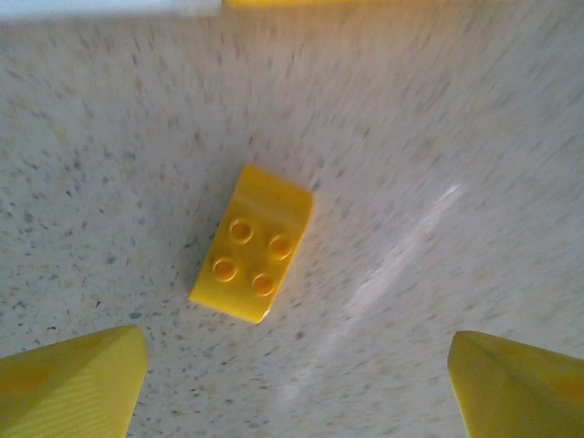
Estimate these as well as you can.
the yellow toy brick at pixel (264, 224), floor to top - 0.9 inches
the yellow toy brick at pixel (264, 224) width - 1.2 inches
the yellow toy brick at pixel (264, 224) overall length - 2.3 inches
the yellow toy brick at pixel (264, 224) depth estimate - 5.3 inches
